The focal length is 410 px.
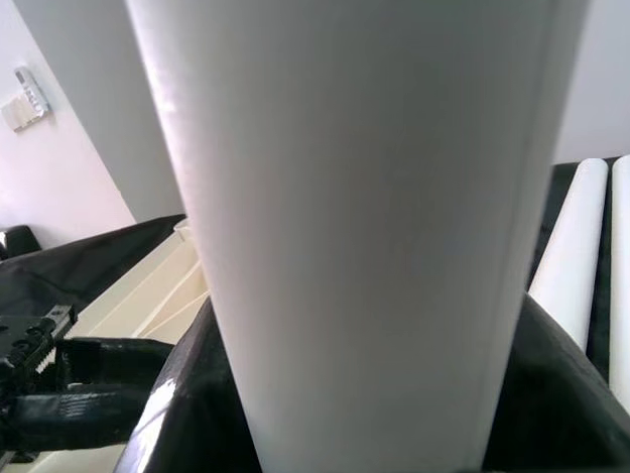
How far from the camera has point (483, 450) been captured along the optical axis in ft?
0.211

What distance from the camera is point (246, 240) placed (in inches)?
2.03

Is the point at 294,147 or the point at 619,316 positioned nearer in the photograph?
the point at 294,147

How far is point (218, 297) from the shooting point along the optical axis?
0.193 feet

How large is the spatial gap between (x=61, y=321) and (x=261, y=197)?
221 millimetres

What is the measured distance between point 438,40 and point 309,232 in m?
0.024

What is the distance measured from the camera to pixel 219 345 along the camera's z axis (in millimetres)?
64

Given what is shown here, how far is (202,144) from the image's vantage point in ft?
0.157

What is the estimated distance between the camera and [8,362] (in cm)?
17.4

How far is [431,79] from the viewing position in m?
0.041

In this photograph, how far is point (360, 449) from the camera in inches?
2.28

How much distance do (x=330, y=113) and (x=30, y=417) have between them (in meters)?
0.181

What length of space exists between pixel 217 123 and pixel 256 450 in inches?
1.91

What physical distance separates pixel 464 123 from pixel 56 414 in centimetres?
18.4

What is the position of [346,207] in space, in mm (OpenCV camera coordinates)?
(4, -3, 47)

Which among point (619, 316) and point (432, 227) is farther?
point (619, 316)

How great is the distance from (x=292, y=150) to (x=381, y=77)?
0.012 meters

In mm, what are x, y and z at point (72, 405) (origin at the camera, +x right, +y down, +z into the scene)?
(-97, 67, 162)

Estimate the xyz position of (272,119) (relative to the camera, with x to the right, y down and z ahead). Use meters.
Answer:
(-0.005, -0.012, 0.043)

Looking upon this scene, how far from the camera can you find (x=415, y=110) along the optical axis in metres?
0.042
